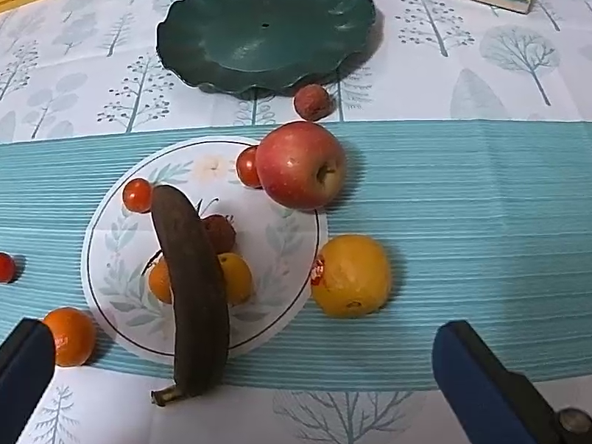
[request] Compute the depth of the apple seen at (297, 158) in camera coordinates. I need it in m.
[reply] 0.302 m
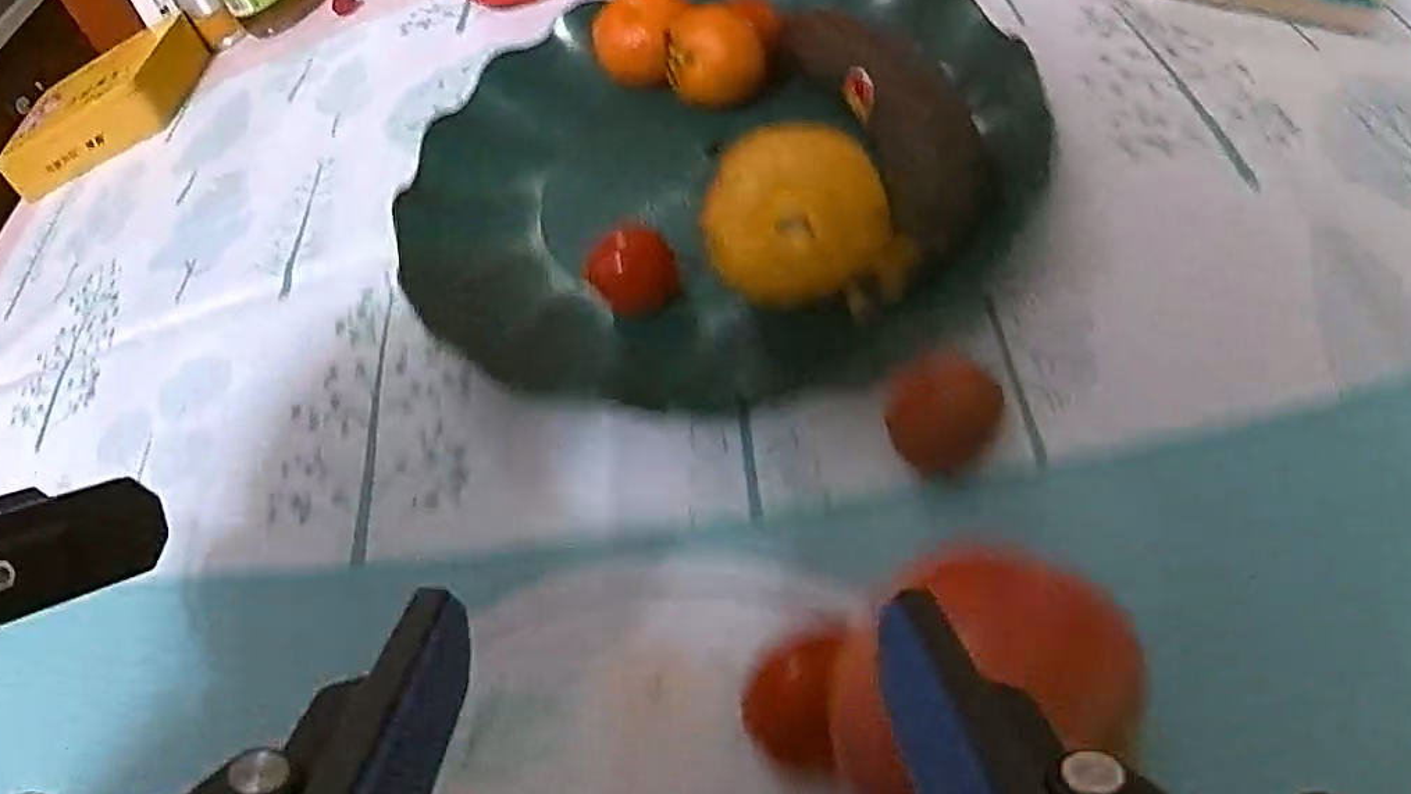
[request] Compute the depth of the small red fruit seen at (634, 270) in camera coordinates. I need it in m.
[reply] 0.259 m
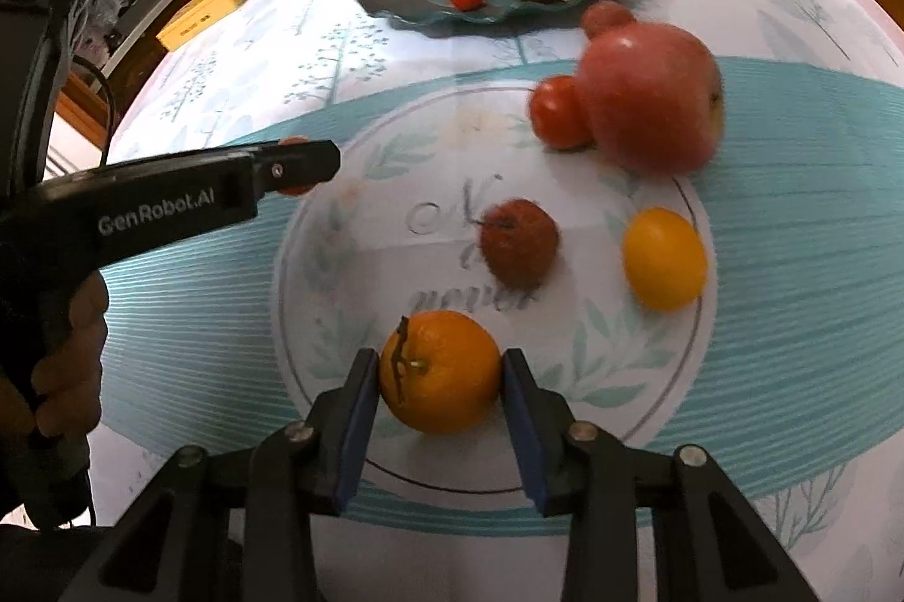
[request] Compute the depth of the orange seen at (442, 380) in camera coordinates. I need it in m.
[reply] 0.099 m
